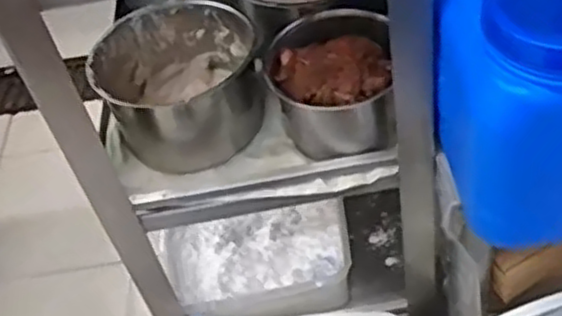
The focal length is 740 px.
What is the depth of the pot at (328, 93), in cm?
82.1
